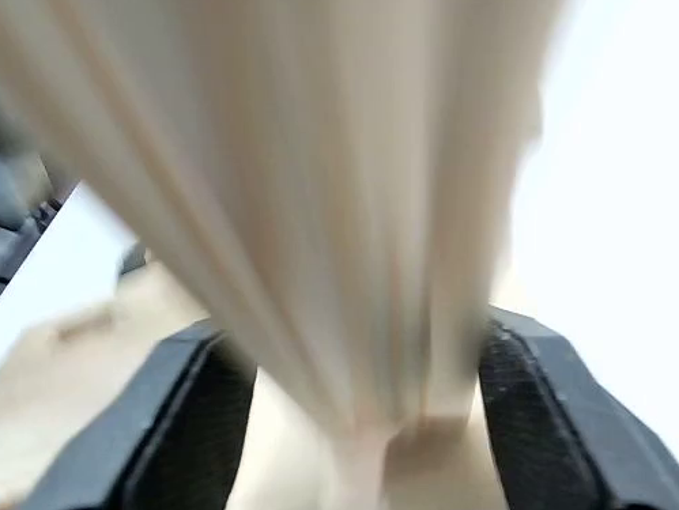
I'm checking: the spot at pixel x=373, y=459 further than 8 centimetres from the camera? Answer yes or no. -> Yes.
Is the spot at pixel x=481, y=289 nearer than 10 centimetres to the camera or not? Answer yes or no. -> Yes.
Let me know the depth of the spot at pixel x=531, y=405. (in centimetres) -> The camera is 6.1 centimetres from the spot at pixel x=531, y=405.
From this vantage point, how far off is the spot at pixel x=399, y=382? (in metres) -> 0.084 metres from the camera.
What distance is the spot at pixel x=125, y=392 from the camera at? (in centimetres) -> Estimated at 6.2 centimetres.
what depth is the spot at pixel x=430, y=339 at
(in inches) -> 2.9 inches or so.
